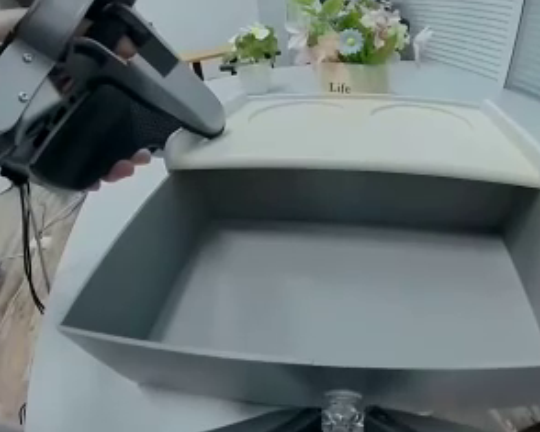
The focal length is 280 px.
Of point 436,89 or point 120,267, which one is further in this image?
point 436,89

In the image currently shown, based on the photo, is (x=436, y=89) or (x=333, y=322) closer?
(x=333, y=322)

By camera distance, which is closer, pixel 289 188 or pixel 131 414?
pixel 131 414

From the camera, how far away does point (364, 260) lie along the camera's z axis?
0.170 m

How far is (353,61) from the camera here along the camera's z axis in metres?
0.412

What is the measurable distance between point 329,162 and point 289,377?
4.49 inches

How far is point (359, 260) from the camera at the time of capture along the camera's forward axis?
17.1cm

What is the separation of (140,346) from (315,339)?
0.085m

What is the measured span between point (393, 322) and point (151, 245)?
148 mm

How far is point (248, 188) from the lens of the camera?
0.206 meters

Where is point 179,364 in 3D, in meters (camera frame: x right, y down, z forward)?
(-0.044, 0.065, 0.116)

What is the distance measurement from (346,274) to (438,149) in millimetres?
98

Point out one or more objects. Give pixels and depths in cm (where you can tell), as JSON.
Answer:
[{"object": "small clear knob", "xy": [340, 412]}, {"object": "grey drawer", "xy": [302, 361], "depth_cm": 9.3}]

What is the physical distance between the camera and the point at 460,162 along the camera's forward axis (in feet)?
0.444

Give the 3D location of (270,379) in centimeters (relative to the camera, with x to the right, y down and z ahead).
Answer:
(-0.2, 6.8, 10.4)

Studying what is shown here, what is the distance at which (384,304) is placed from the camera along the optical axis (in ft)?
0.462

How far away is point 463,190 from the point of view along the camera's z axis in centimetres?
15.4

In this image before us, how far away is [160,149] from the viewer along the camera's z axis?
0.727ft
